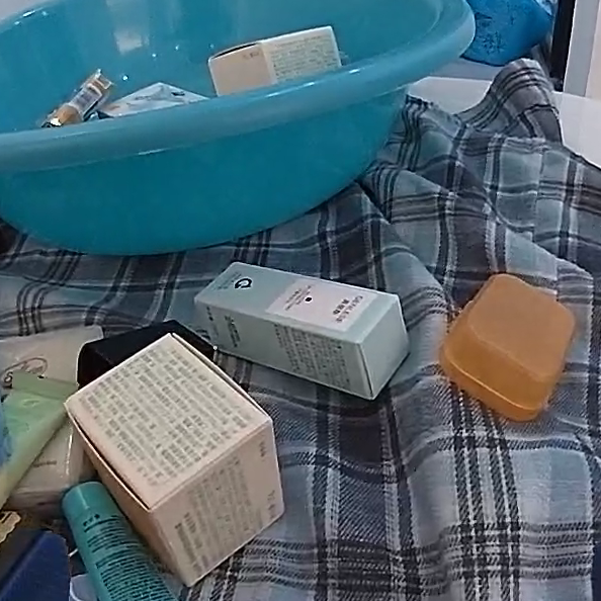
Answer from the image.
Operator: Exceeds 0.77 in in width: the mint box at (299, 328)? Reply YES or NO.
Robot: YES
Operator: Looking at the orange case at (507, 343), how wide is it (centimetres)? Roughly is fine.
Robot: 4
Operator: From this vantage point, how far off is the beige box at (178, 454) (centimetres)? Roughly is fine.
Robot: 16
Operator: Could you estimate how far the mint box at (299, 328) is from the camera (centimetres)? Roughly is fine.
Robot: 21
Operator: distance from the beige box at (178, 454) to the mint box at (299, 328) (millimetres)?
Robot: 71
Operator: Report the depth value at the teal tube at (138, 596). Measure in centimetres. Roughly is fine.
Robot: 17
